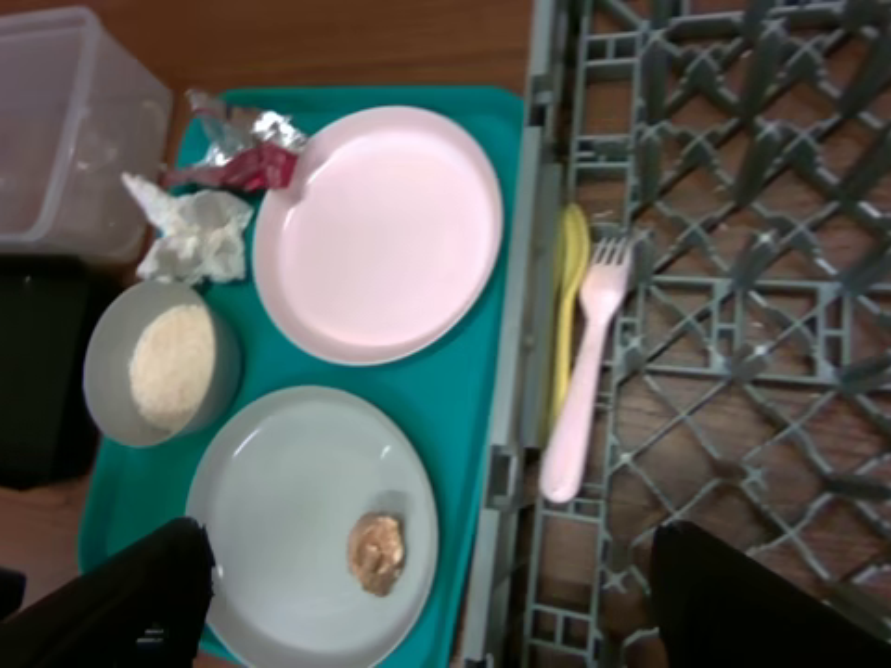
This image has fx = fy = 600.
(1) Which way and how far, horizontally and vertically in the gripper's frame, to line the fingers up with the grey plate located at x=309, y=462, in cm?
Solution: The gripper should go 8.4 centimeters left and 18.4 centimeters down.
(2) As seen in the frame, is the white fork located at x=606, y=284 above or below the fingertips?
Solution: In the frame, the white fork located at x=606, y=284 is above the fingertips.
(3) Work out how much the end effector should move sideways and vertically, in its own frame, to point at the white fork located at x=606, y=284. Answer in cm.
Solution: To center the white fork located at x=606, y=284 on the tool axis, the gripper moves 9.9 centimeters right and 4.7 centimeters down.
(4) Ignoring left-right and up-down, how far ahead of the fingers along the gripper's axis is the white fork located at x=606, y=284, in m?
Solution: About 0.251 meters along the axis.
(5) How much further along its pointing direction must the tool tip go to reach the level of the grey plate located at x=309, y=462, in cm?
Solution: About 26.7 centimeters along the axis.
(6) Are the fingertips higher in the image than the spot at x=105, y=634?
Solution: Yes.
